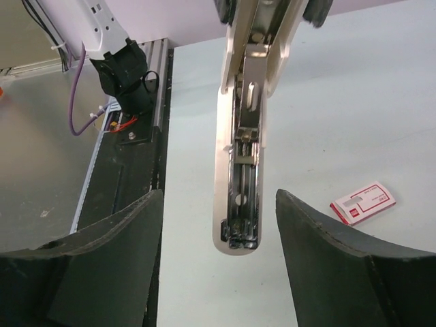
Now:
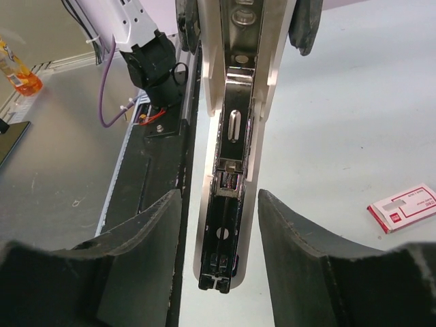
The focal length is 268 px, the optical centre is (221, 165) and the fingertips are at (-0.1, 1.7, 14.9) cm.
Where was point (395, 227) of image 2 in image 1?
[354, 221]
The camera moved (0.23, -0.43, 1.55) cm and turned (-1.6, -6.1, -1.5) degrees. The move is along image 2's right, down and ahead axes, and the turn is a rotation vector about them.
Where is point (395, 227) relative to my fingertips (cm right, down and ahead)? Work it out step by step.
In image 1: (354, 221)
Lens distortion: small
Without the rotation = (354, 221) rotated by (1.6, 6.1, 1.5) degrees = (389, 220)
Shift in y = 220 - 227 = -7 px, too small to triangulate
Depth by eye: about 30.7 cm
Right of the camera: about 20.3 cm
Down from the camera: about 7.2 cm
Offset = (right, down, depth) - fingertips = (20.3, 7.2, 30.7) - (-0.1, 1.7, 14.9) = (20.4, 5.5, 15.8) cm
Between the fingers? no
